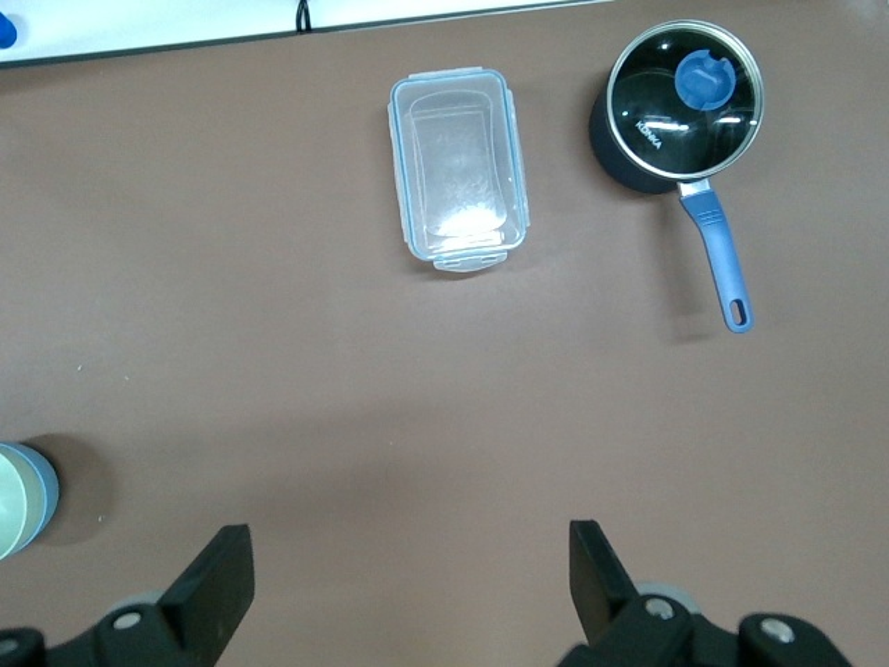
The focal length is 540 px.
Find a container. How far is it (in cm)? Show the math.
Position in the image: (452, 118)
Opposite edges: (446, 71), (471, 270)
Span in pixels = √((471 − 446)² + (270 − 71)²) = 201 px
Actual span ≈ 22.3 cm
Depth = focal length × actual span / span in pixels = 540 × 22.3 / 201 = 59.9 cm
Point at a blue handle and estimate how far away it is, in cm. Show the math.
Position in the image: (702, 204)
Opposite edges: (697, 192), (747, 329)
Span in pixels = √((747 − 697)² + (329 − 192)²) = 146 px
Actual span ≈ 16.2 cm
Depth = focal length × actual span / span in pixels = 540 × 16.2 / 146 = 59.9 cm
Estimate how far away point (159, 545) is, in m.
0.657
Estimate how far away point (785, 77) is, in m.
0.662
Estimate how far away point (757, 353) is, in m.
0.666
